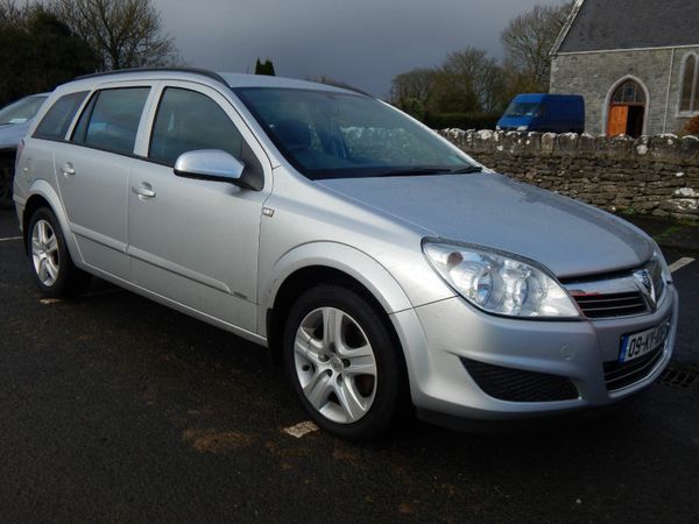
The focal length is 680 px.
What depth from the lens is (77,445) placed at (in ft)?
9.95

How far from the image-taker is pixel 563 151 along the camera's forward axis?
1092cm

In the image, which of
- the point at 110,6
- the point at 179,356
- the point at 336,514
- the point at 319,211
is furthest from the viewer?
the point at 110,6

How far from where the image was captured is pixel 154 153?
4105 mm

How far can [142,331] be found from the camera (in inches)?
181

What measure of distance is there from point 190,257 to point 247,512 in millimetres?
1577

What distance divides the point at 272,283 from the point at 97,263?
1.85 metres

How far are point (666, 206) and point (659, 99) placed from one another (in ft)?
97.3

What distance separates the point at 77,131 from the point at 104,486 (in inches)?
119

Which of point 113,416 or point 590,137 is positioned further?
point 590,137

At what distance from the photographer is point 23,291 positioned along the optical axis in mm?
5520

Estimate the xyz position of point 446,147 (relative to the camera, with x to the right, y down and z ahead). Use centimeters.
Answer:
(63, -74, 443)

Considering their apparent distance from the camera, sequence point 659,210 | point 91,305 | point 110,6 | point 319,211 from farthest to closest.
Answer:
point 110,6 > point 659,210 > point 91,305 > point 319,211

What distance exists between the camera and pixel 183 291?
12.6ft

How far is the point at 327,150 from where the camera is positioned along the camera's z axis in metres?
3.67

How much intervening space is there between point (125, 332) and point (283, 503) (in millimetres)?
2355

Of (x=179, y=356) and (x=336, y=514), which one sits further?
(x=179, y=356)

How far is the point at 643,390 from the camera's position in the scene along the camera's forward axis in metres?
2.99

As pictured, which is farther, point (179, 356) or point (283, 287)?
point (179, 356)

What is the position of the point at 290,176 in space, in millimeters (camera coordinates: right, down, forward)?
(-286, -417, 3322)

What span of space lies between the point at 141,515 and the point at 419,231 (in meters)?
1.53

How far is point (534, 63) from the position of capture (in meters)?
51.6

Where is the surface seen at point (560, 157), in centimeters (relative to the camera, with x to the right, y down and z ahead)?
(340, -167, 1096)
